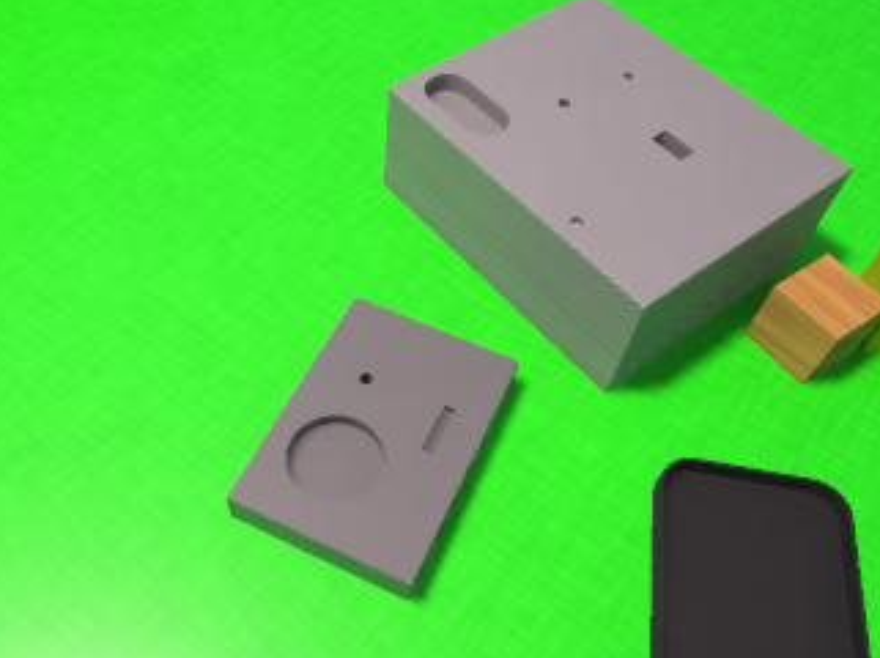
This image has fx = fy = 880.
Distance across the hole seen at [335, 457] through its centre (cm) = 4.5
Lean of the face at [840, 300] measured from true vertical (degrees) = 90
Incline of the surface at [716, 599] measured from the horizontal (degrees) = 0
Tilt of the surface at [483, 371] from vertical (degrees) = 90
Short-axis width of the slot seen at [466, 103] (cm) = 2.6
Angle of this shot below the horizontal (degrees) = 52
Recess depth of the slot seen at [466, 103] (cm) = 1.1
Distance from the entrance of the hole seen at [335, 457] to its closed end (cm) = 0.8
